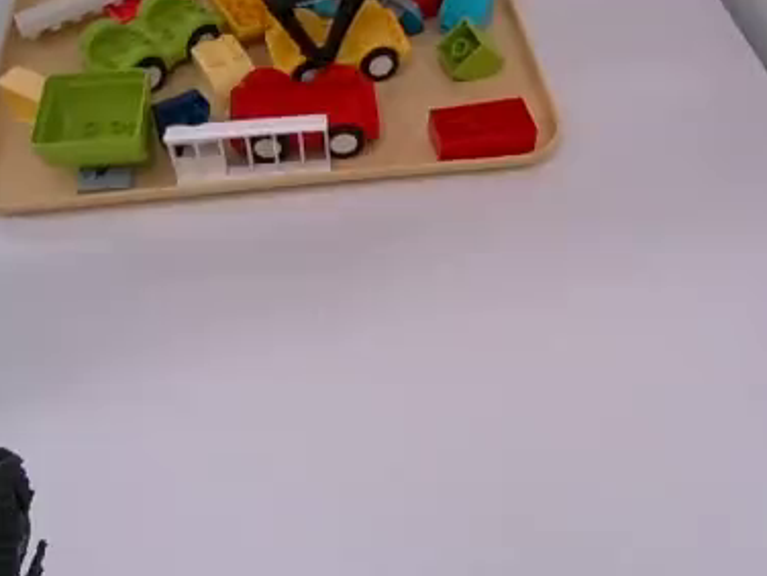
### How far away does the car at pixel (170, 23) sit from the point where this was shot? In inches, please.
~22.5 inches.

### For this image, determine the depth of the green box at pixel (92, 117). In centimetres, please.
~50.3 centimetres.

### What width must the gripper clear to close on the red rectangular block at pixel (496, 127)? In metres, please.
~0.037 metres.

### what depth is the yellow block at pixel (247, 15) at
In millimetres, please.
~582 millimetres.

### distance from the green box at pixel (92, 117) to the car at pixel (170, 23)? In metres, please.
~0.104 metres.

